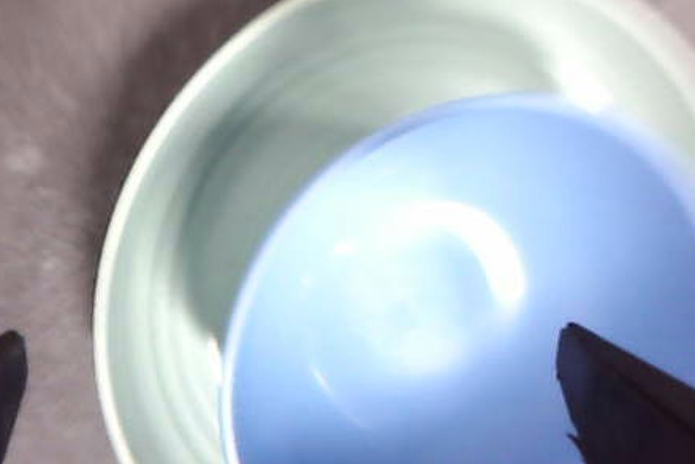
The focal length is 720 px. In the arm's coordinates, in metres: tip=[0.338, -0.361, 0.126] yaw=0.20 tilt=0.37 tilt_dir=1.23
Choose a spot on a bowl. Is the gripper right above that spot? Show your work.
Bowl: pixel (474, 334)
Where the gripper would land: (240, 264)
Gap right in the picture ≈ 0.076 m
Gap up in the picture ≈ -0.028 m
Picture right, in the arm's axes = (cos(yaw), sin(yaw)) = (cos(0.20), sin(0.20)) = (0.980, 0.199)
Picture up, in the arm's axes = (-sin(yaw), cos(yaw)) = (-0.199, 0.980)
Move = gap right * picture right + gap up * picture up = 0.076 * (0.980, 0.199) + (-0.028) * (-0.199, 0.980) = (0.080, -0.012) m
Target = tip + move = (0.338, -0.361) + (0.080, -0.012) = (0.418, -0.373) m
Distance to move = sqrt(0.080^2 + (-0.012)^2) = 0.081 m
Lined up (within 0.02 m)? 0.081 >= 0.02, so no
